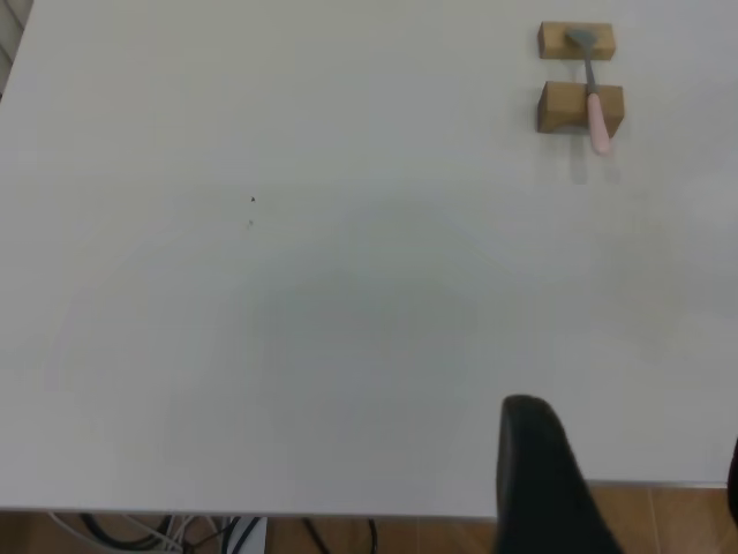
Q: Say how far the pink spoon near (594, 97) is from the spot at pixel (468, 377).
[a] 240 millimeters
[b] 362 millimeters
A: [a] 240 millimeters
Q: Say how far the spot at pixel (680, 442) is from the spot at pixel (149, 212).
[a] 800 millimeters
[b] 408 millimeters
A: [b] 408 millimeters
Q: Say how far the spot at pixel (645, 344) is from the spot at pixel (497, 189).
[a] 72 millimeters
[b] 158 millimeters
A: [b] 158 millimeters
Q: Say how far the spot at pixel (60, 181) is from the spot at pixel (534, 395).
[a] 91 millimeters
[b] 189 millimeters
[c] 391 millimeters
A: [c] 391 millimeters
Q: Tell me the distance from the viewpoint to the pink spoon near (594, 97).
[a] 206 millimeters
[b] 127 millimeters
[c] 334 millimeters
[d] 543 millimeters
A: [d] 543 millimeters
